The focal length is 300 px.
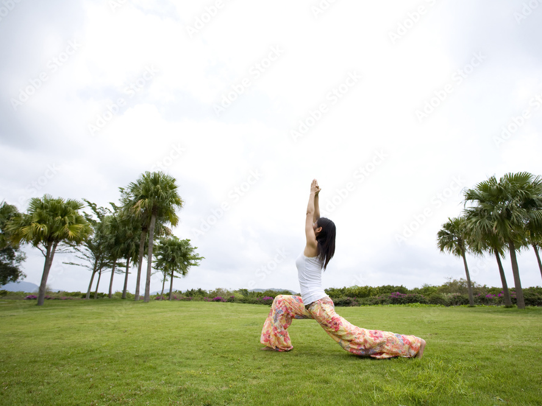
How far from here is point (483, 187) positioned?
17.3 m

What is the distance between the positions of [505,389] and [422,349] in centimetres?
136

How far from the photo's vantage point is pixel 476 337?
6183mm

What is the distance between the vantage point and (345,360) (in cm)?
430

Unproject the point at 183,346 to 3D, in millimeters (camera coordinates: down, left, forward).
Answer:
(2666, 1601, 5642)

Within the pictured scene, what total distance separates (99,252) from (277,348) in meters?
28.6

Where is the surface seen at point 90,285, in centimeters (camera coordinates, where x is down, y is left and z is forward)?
(788, 1703, 2928)

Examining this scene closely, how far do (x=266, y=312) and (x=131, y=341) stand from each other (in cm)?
1171

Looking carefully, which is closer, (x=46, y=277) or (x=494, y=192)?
(x=494, y=192)

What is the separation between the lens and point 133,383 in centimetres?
351

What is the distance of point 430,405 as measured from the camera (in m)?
2.61

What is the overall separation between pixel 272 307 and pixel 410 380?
103 inches

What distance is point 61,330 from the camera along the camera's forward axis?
28.0 feet

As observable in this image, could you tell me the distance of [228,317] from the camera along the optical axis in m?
12.7

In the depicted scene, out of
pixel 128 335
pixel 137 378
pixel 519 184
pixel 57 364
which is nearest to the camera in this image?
pixel 137 378

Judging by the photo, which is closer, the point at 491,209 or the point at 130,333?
the point at 130,333

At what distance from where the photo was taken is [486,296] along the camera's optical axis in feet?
76.8

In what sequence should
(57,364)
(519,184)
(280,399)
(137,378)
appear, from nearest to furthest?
(280,399) < (137,378) < (57,364) < (519,184)

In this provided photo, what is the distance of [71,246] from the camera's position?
25009mm

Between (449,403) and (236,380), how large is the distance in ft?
7.32

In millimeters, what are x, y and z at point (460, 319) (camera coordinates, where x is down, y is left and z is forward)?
(4250, -6914, 10676)

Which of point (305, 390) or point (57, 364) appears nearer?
point (305, 390)

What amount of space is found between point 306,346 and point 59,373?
3.82m
